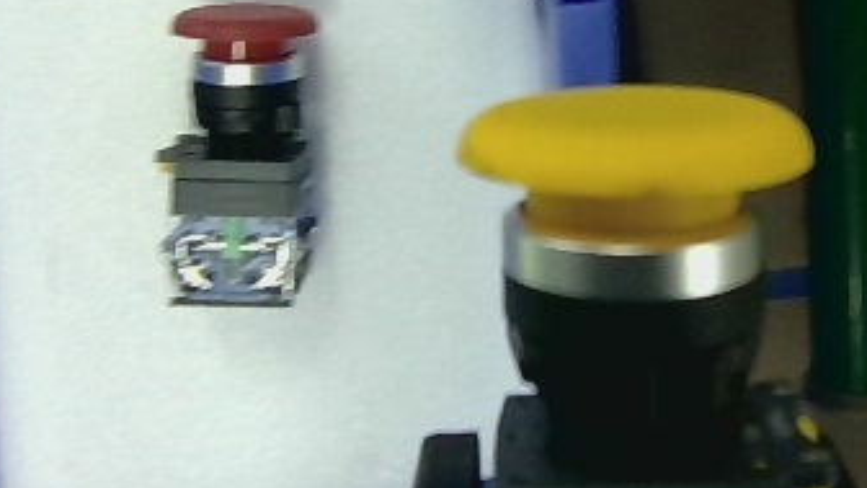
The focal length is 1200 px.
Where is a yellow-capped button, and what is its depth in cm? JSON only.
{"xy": [615, 163], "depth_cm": 12.8}
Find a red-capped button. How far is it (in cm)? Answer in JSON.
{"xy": [238, 29], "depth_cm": 30.5}
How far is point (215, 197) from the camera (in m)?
0.313
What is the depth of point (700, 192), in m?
0.129
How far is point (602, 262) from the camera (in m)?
0.124
